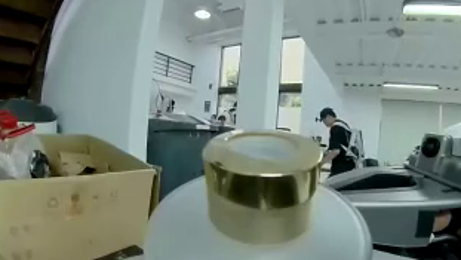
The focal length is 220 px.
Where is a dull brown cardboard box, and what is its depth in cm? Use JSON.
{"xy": [71, 208], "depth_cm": 50.7}
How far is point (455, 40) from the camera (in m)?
2.517
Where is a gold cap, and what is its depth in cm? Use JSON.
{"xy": [260, 173], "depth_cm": 6.4}
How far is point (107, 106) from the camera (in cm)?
100.6
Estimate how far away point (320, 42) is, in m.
3.561
